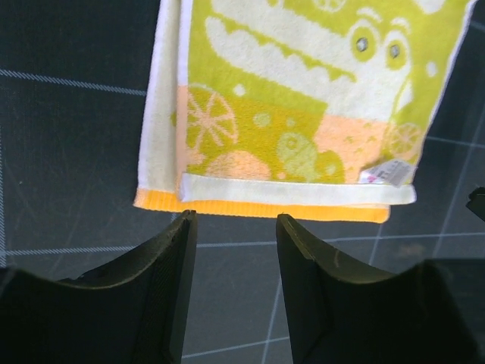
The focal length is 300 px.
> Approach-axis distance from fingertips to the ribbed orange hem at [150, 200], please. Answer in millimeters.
The gripper's remaining advance to be level with the ribbed orange hem at [150, 200] is 41 mm.
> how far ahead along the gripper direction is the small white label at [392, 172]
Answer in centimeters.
Looking down the gripper's axis, the fingertips are behind the small white label at [392, 172] by 9.8 cm.
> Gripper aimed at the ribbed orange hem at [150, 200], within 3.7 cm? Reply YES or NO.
NO
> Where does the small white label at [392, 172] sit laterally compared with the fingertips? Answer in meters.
To be in line with the small white label at [392, 172], the fingertips should slide 0.141 m right.
